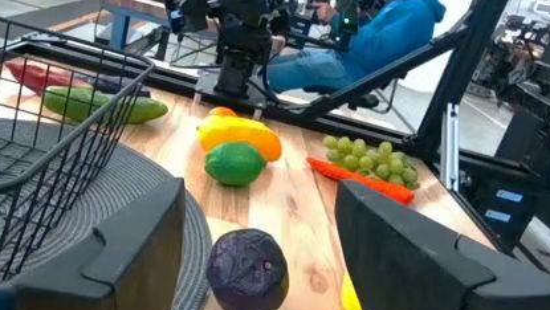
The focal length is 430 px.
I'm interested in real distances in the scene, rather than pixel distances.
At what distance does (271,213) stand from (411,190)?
229 millimetres

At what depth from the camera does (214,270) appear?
30.8cm

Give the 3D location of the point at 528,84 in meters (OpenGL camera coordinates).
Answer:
(0.470, 0.134, -0.842)

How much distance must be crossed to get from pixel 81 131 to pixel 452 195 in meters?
0.585

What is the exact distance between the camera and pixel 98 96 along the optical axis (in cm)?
53.1

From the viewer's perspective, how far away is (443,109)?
2.491ft

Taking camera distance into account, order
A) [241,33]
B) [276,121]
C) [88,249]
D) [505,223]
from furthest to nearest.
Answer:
1. [505,223]
2. [276,121]
3. [241,33]
4. [88,249]

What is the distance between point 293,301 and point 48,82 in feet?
1.440

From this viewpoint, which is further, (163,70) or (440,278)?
(163,70)

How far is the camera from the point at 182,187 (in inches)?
3.94

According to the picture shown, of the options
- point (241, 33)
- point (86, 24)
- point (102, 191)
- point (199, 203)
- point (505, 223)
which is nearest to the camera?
point (102, 191)

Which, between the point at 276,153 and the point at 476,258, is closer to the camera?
the point at 476,258

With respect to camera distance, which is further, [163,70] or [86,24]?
[86,24]

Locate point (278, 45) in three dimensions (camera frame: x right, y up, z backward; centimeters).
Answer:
(0.6, 18.7, -72.9)

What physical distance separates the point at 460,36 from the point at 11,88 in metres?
0.686

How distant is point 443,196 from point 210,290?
44.7cm

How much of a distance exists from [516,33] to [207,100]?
3.870m

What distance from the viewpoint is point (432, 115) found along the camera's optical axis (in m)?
0.770

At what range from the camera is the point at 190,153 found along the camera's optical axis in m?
0.543

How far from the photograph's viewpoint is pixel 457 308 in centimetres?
6.5

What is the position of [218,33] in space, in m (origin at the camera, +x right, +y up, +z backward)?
(-0.095, 0.202, -0.697)

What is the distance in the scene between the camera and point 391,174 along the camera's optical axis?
0.602m

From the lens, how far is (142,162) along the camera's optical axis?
481 millimetres
